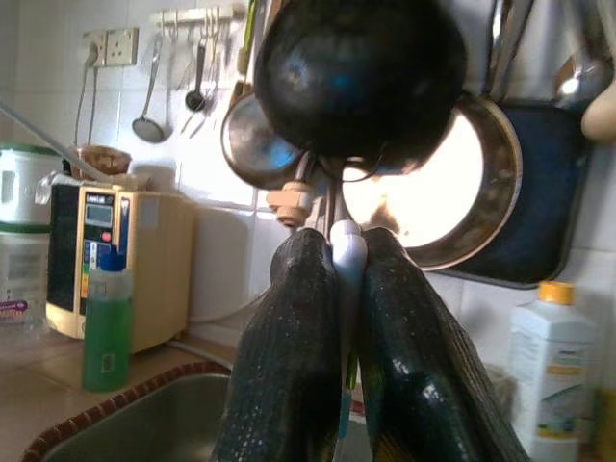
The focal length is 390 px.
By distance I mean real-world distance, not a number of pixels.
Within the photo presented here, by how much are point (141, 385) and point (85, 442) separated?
0.110m

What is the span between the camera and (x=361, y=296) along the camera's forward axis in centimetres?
8.0

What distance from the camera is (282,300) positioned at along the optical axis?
0.218ft

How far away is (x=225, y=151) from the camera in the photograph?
2.044 ft

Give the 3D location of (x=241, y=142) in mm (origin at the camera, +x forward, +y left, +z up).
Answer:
(612, 105, 128)

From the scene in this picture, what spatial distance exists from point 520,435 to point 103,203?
27.49 inches

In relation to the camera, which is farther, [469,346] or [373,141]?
[373,141]

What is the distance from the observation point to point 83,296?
663 mm

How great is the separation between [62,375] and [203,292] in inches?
10.76

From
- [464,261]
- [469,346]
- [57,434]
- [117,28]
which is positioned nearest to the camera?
[469,346]

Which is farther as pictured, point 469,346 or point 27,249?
point 27,249

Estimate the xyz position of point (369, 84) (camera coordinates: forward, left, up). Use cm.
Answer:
(48.0, -7.6, 17.3)

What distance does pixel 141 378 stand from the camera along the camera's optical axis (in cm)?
60.1

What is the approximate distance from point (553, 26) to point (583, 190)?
0.774 feet

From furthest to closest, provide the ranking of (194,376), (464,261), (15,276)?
1. (15,276)
2. (194,376)
3. (464,261)

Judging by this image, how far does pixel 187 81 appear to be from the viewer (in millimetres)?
793

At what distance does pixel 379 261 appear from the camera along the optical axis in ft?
0.255

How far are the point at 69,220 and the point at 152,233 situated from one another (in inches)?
6.48

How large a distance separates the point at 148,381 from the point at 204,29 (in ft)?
2.147

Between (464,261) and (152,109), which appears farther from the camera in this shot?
(152,109)

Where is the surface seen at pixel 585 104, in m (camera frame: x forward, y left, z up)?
(0.505, -0.363, 0.156)

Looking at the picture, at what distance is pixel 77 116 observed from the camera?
91.0 centimetres

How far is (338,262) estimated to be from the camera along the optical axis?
0.082 metres
